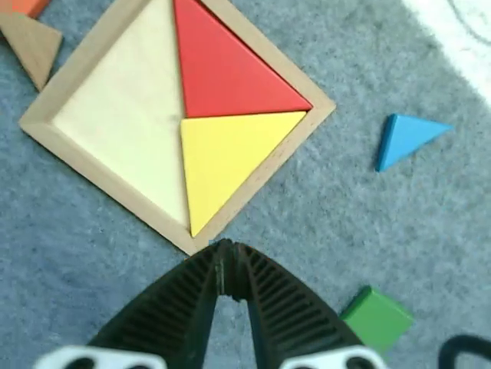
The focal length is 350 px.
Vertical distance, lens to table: 19.6 cm
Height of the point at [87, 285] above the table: 0.0 cm
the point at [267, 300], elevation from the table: 10.9 cm
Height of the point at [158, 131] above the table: 0.0 cm
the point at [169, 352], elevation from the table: 12.7 cm
